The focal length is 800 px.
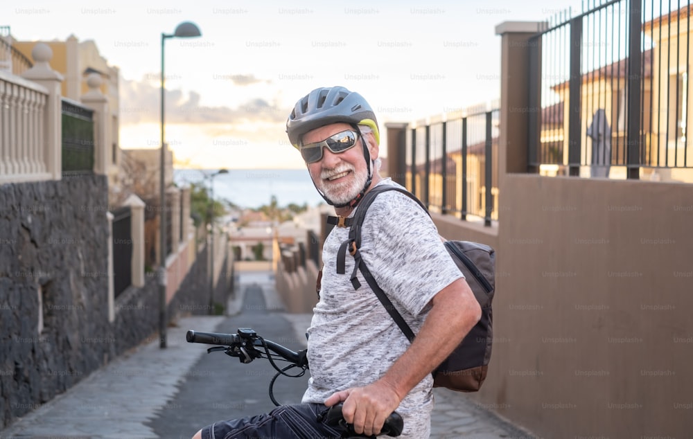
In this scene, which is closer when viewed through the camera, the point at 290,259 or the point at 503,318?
the point at 503,318

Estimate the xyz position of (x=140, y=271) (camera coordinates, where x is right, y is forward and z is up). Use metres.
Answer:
(-4.76, 18.41, -1.19)

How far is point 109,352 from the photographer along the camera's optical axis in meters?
13.9

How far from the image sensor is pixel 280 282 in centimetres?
5731

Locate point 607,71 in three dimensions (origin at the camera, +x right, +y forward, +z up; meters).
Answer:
(2.02, 6.17, 1.15)

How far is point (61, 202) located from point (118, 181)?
18.7 m

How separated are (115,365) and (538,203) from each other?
9318 mm

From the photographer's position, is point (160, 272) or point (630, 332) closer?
point (630, 332)

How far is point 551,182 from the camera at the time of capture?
665cm

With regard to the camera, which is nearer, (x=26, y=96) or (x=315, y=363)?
(x=315, y=363)

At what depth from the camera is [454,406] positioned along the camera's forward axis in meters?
8.62

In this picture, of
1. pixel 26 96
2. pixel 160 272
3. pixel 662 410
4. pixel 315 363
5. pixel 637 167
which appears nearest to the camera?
pixel 315 363

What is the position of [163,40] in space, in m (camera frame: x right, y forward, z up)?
(-4.28, 18.61, 4.19)

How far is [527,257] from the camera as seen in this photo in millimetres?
7238

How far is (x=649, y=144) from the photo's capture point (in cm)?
555

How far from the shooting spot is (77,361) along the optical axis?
11.2 metres

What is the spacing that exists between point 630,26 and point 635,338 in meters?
2.26

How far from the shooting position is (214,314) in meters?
38.4

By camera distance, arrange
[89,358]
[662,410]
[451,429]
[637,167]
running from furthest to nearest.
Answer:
[89,358]
[451,429]
[637,167]
[662,410]

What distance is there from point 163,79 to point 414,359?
17.8 m

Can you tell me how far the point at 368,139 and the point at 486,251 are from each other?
0.53m

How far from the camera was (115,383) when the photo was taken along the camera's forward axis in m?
11.5

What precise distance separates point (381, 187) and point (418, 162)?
11.4m
